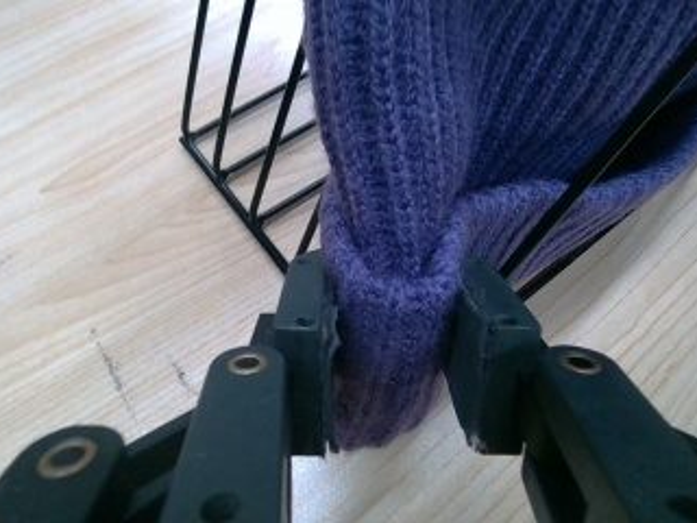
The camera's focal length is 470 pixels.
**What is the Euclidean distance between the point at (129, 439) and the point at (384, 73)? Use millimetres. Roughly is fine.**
around 158 mm

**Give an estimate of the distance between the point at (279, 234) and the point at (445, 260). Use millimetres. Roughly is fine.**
around 135 mm

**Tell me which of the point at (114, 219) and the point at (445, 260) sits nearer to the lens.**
the point at (445, 260)

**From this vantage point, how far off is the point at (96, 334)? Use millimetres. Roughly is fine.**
around 185 mm

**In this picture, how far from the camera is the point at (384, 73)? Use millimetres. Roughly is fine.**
around 66 mm

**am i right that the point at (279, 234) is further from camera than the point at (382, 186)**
yes

